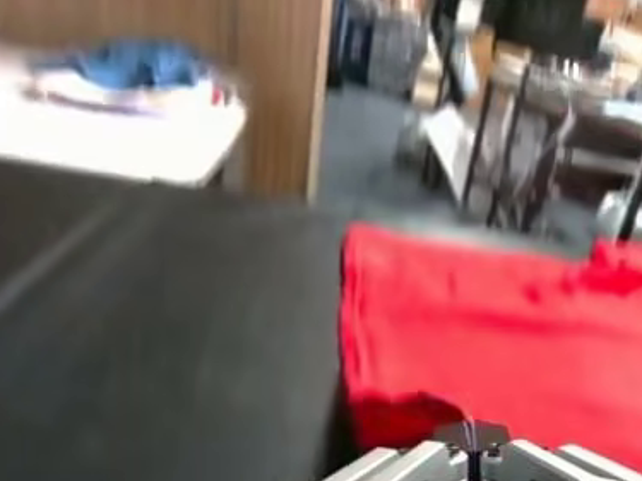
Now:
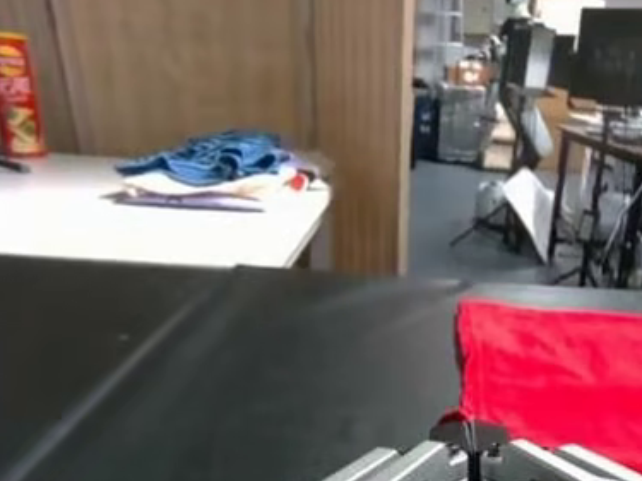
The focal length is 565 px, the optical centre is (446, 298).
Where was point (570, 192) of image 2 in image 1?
[491, 136]
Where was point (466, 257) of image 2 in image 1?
[382, 190]
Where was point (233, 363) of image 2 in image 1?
[151, 257]
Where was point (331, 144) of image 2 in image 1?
[250, 60]
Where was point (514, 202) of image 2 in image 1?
[434, 140]
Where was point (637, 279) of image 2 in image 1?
[541, 228]
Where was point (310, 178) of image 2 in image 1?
[227, 94]
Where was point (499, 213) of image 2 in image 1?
[419, 149]
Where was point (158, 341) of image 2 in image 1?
[83, 233]
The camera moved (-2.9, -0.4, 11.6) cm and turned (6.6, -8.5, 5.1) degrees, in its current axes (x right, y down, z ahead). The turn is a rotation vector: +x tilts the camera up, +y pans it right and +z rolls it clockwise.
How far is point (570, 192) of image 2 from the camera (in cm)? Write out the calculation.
Same point in image 1: (491, 136)
Lens distortion: small
With the camera's turn undone = (491, 136) rotated by (-6.6, 8.5, -5.1) degrees = (563, 195)
Parallax in x = 563 − 570 = -7 px, too small to triangulate
Depth by eye ≈ 369.0 cm
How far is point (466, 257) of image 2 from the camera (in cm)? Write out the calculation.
Same point in image 1: (382, 190)
Lens distortion: small
With the camera's turn undone = (382, 190) rotated by (-6.6, 8.5, -5.1) degrees = (460, 259)
Parallax in x = 460 − 466 = -6 px, too small to triangulate
Depth by eye ≈ 320.2 cm
